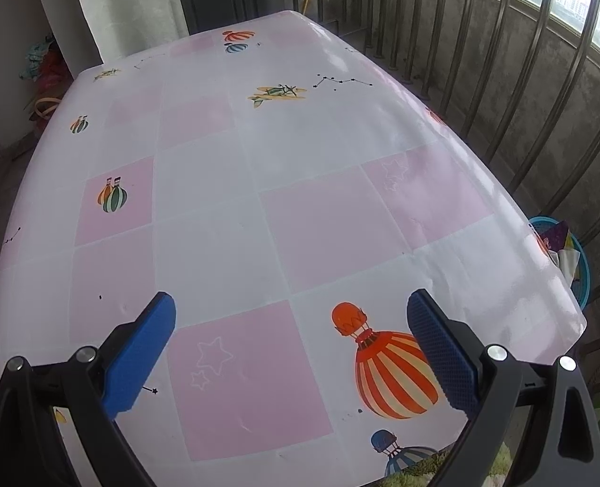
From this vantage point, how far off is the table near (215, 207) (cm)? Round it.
24 centimetres
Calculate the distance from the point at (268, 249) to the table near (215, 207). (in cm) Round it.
6 centimetres
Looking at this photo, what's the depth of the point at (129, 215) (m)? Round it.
0.24 metres
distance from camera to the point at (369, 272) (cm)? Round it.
21 centimetres
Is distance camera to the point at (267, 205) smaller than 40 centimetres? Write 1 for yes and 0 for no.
1
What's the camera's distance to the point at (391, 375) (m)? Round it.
0.17 metres
